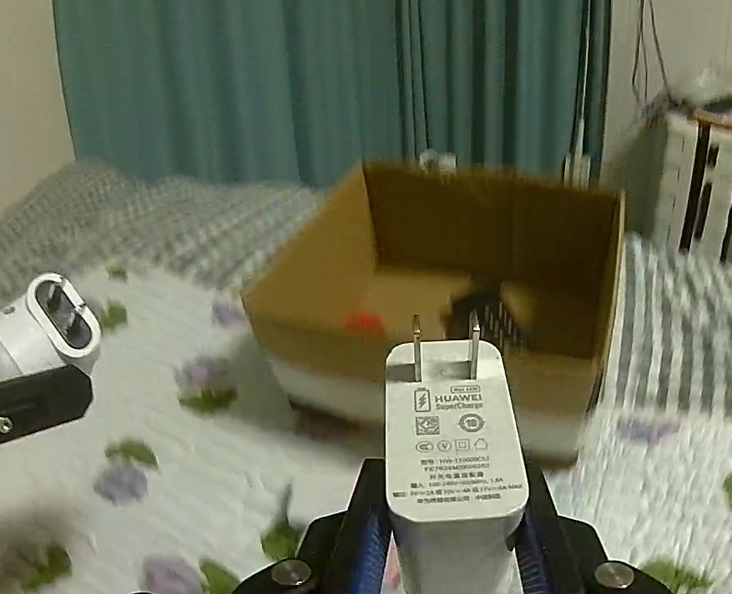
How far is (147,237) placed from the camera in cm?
59.1

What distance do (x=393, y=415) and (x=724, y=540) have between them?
0.853 ft

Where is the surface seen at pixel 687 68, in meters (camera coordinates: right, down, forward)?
(1.190, -0.928, 1.571)

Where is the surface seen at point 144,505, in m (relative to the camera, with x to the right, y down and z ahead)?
(-0.160, 0.139, 0.316)

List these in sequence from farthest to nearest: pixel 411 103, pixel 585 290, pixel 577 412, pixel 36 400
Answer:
pixel 411 103 > pixel 585 290 > pixel 577 412 > pixel 36 400

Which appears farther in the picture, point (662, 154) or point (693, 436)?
point (662, 154)

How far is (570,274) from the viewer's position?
414mm

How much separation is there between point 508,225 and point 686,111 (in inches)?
59.14

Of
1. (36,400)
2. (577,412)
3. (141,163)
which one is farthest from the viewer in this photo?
(141,163)

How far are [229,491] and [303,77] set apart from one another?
160.2cm

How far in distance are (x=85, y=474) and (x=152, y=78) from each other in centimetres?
114.9

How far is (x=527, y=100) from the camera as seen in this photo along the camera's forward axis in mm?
2020

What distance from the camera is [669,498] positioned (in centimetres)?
26.3

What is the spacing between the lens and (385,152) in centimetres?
225.8

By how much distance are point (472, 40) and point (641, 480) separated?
7.071 ft

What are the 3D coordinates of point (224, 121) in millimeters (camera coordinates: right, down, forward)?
(-429, -519, 1430)

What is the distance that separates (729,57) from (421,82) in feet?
4.355

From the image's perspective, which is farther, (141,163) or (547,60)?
(547,60)

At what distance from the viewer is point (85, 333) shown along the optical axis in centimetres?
16.5

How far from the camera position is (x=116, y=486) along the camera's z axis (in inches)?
12.93

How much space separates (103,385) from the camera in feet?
1.355

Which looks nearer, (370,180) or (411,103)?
(370,180)

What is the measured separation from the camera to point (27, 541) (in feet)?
0.916
